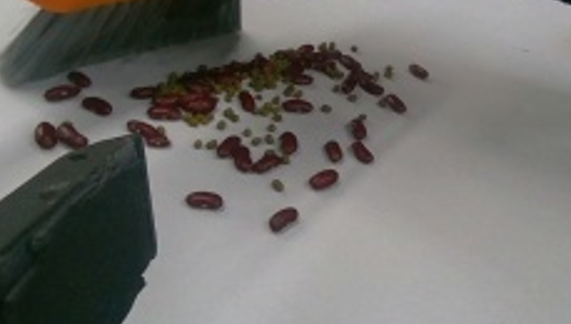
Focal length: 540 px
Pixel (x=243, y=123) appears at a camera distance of 29.0 cm.
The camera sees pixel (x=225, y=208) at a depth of 24.1 cm.
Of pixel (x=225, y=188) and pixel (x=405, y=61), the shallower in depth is pixel (x=225, y=188).
